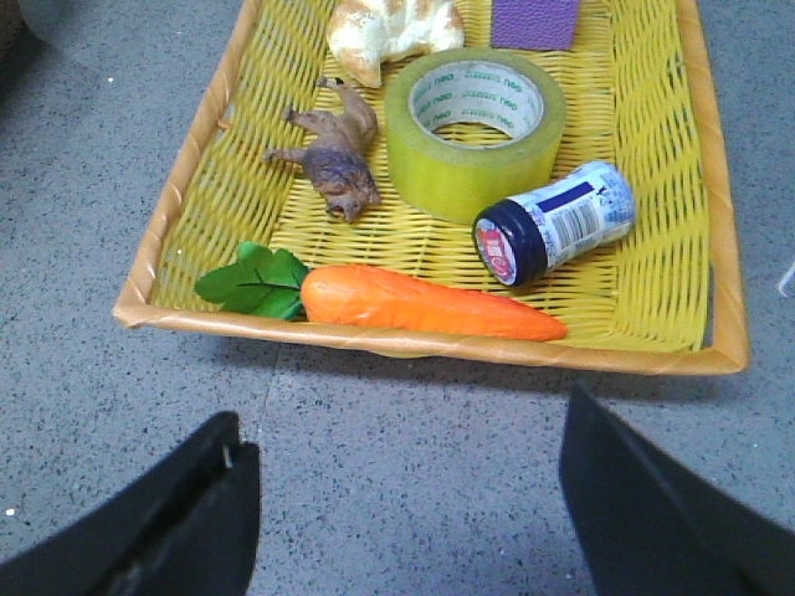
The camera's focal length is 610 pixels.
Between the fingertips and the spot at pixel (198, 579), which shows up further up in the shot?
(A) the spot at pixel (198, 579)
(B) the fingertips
B
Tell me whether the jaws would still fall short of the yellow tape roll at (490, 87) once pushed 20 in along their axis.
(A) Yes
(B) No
B
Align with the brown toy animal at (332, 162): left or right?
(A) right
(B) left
B
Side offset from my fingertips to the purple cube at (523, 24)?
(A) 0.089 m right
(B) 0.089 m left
A
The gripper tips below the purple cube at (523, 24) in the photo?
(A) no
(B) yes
B
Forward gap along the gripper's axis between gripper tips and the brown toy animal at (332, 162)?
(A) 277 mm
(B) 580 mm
A
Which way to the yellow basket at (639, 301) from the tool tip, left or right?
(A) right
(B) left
A
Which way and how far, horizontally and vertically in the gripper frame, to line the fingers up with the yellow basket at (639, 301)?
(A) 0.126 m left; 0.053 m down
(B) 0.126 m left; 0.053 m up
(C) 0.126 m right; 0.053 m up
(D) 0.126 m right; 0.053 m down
D
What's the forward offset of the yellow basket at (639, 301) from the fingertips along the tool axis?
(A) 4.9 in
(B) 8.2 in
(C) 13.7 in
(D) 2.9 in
B
